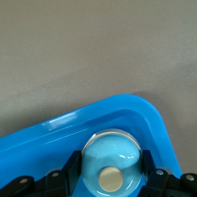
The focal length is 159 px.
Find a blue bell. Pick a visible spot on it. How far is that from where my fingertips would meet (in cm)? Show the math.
Where the fingertips would meet: at (111, 156), depth ≈ 16.4 cm
Blue bell: at (110, 164), depth ≈ 13.6 cm
Ahead = object depth − fingertip depth = 13.6 − 16.4 = -2.8 cm
Right of the fingertips ≈ 0.1 cm
Down from the fingertips ≈ -0.4 cm
Total distance = √(ahead² + right² + down²) = √((-2.8)² + 0.1² + (-0.4)²) = 2.8 cm
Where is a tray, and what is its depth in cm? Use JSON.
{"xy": [150, 111], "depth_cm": 14.5}
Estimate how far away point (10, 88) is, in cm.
18.8
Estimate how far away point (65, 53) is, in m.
0.180
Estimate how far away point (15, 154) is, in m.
0.189
